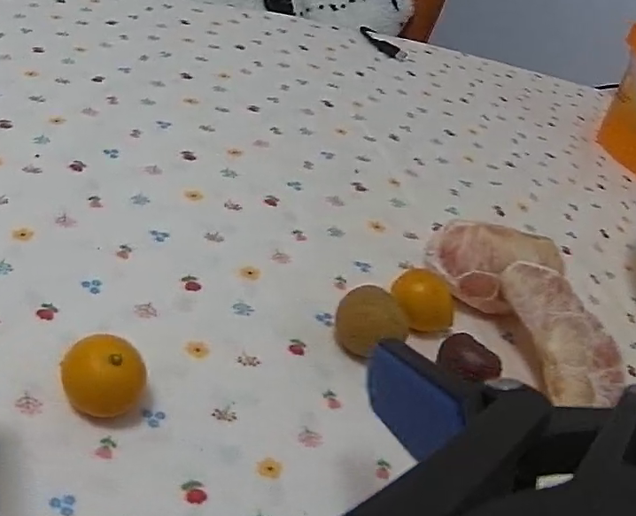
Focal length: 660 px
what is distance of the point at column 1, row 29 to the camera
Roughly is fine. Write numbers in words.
thirty-four centimetres

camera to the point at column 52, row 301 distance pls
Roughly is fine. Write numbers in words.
twenty-one centimetres

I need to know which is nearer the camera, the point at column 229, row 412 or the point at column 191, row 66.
the point at column 229, row 412

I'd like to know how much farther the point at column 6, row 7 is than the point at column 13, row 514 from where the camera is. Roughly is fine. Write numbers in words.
twenty-two centimetres

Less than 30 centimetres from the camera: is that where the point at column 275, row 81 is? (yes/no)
no

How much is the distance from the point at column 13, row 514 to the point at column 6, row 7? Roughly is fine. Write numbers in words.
thirty-four centimetres

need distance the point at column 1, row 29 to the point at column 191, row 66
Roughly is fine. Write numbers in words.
twelve centimetres

